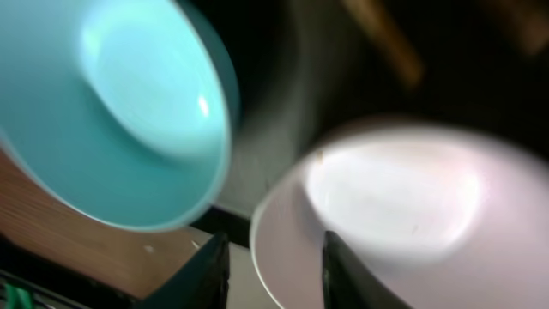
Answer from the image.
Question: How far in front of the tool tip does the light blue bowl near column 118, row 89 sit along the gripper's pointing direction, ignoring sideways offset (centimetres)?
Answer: Roughly 8.6 centimetres ahead of the tips.

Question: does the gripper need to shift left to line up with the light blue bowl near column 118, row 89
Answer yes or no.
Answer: Yes

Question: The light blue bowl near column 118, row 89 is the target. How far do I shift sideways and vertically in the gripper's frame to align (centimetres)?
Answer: Move the gripper 8.8 centimetres left and 3.8 centimetres up.

